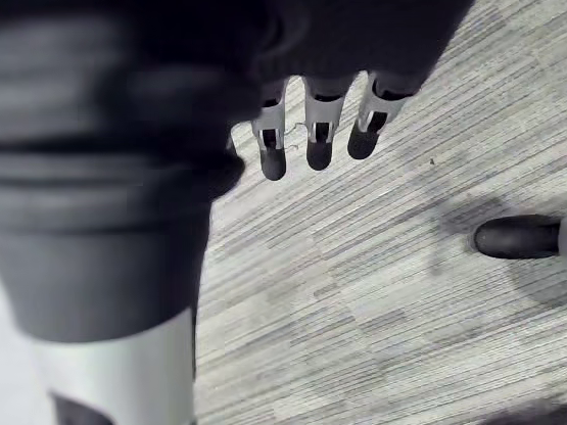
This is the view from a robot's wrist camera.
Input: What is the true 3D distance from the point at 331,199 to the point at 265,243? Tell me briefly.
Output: Just about 0.181 metres.
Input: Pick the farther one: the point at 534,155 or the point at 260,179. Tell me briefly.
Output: The point at 260,179 is further away.
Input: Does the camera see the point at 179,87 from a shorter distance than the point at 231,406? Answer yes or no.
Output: yes
